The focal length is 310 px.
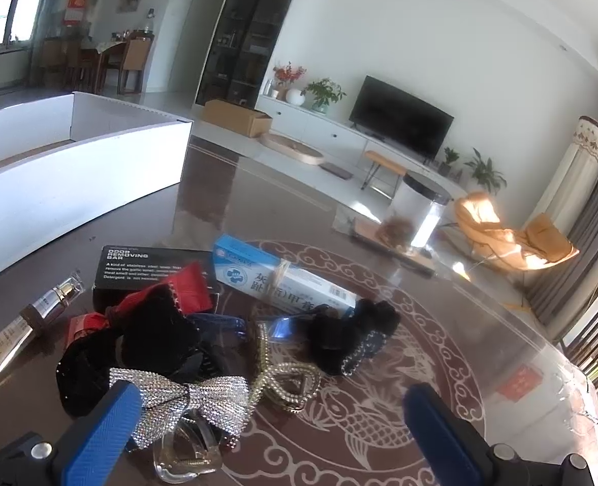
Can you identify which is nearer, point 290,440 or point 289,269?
point 290,440

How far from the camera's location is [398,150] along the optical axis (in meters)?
2.768

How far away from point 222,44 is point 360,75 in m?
1.599

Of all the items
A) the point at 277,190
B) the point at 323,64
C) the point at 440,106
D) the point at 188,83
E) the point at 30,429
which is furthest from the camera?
the point at 188,83

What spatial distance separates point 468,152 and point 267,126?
1.915 meters

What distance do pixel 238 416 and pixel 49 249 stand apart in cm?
26.5

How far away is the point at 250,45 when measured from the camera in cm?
288.9

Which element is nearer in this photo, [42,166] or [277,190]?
[42,166]

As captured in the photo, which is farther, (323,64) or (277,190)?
(323,64)

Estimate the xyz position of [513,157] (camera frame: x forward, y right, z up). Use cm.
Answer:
(233.0, 198.2, 87.5)

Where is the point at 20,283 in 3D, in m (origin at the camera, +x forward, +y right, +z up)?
(0.203, -0.257, -0.025)

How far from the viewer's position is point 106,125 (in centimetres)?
44.1

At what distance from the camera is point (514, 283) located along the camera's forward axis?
89.01 inches

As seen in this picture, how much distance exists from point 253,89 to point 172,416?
11.301 ft

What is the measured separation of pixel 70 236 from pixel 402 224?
0.471 metres

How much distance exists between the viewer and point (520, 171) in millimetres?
2334

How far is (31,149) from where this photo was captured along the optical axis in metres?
0.402

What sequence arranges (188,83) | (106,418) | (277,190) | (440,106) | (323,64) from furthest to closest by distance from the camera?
(188,83) → (323,64) → (440,106) → (277,190) → (106,418)

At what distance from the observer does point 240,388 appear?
6.95 inches

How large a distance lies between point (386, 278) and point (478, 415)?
22.6 centimetres

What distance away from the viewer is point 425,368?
30.4cm

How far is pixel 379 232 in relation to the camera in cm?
52.3

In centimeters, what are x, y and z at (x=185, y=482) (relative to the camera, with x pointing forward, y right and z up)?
(13.8, -6.7, -14.3)
